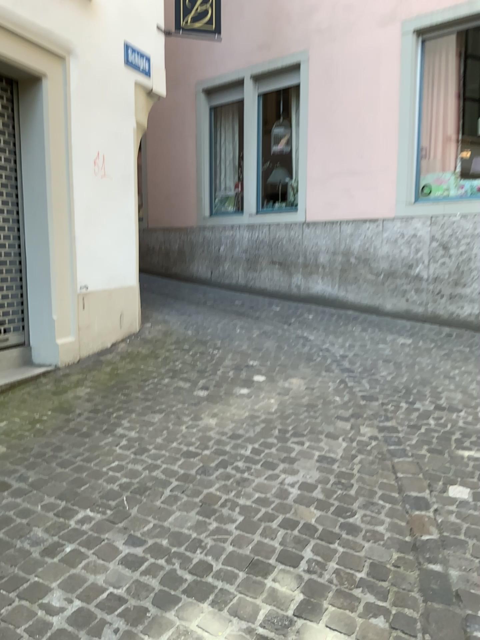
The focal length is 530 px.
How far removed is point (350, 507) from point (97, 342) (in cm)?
312

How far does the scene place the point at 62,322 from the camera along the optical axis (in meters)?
4.48

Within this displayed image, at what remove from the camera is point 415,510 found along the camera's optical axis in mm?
2355

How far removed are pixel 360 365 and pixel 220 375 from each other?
1213mm

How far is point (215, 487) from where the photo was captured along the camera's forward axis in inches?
99.6

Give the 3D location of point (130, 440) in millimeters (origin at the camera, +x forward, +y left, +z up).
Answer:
(3029, 630, -692)

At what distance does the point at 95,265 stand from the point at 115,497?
294 cm

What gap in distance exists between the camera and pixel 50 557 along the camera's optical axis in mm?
2045

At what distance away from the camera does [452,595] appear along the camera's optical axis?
187 centimetres

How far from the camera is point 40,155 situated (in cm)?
427

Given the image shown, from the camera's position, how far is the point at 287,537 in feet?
7.09

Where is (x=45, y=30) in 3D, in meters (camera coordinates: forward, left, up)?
(3.96, 1.45, 2.14)

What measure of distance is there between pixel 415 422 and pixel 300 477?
104cm

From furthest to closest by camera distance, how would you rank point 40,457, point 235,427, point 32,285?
point 32,285 > point 235,427 > point 40,457

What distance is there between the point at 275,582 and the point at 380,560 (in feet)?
1.39

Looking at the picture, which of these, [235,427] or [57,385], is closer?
[235,427]

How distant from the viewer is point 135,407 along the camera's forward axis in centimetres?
351

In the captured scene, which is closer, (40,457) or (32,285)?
(40,457)

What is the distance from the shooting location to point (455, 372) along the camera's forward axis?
4246mm

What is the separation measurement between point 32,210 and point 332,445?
304 cm

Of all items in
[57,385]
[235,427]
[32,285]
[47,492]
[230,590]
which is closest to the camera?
[230,590]

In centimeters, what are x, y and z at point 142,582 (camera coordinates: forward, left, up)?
(191, 35, -95)

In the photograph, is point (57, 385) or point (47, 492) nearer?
point (47, 492)
